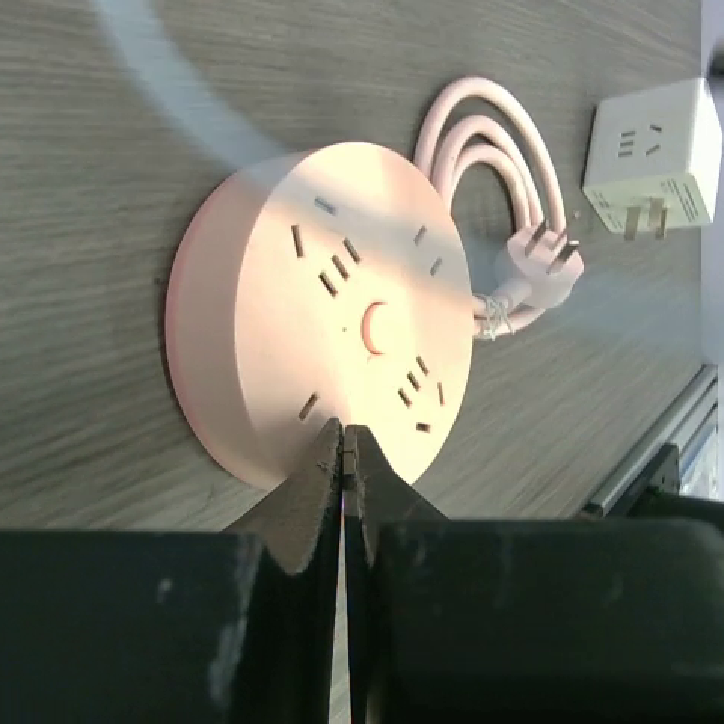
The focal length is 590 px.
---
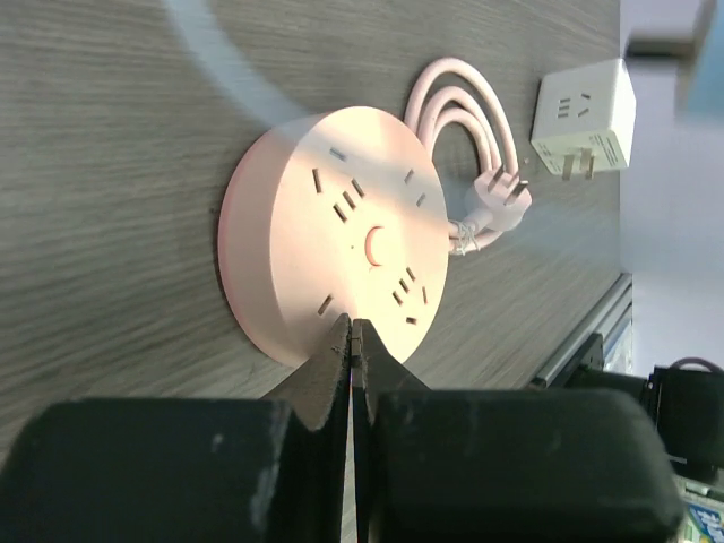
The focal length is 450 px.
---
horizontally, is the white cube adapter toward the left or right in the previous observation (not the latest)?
Right.
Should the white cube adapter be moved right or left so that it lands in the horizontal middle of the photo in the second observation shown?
Left.
